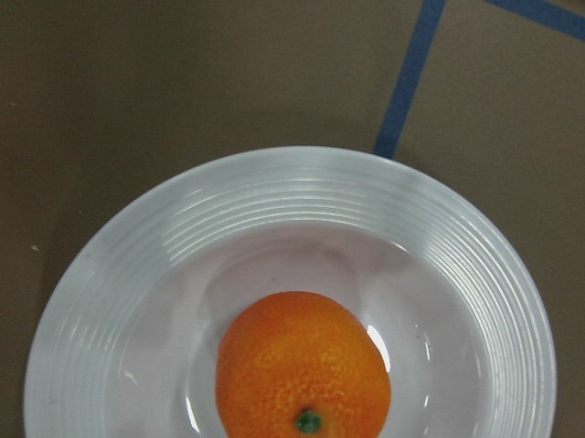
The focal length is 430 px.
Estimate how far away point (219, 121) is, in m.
0.188
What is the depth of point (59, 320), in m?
0.157
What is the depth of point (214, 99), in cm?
18.7
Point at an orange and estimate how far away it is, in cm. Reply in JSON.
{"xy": [302, 370], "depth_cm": 14.4}
